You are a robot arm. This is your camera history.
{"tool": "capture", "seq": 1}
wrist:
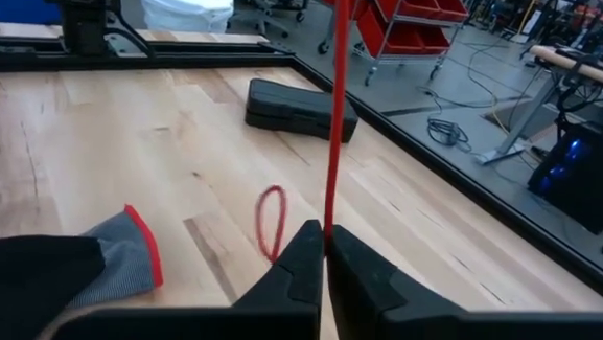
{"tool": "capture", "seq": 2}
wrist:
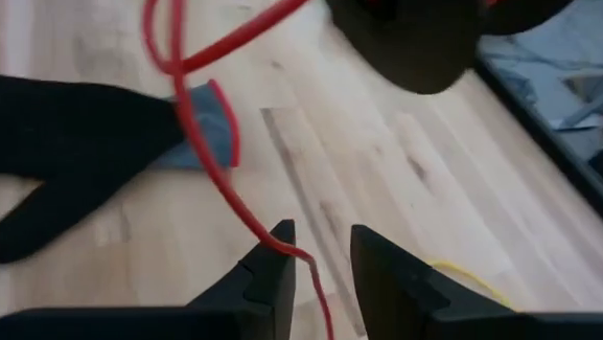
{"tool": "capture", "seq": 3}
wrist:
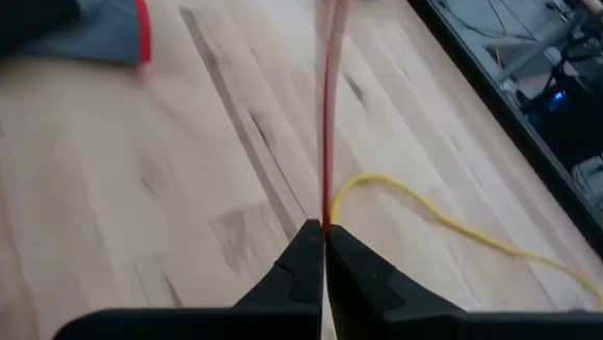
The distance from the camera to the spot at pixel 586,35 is 201.3 cm.
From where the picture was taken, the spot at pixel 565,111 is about 208.2 cm away.
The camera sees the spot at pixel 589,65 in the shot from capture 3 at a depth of 207.4 cm.
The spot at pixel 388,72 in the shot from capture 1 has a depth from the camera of 360.2 cm.
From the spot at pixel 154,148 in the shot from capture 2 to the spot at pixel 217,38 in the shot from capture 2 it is 16.4 cm.
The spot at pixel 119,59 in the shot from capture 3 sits 19.4 cm from the camera.
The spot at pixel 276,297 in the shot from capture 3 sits 6.0 cm from the camera.
